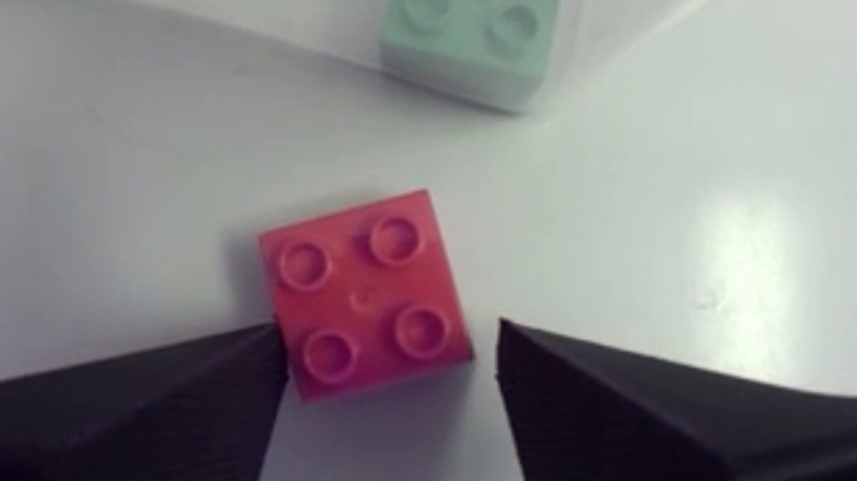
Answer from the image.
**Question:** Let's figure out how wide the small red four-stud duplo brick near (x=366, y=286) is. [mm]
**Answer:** ~33 mm

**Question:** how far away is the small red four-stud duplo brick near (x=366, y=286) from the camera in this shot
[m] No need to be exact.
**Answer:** ~0.12 m

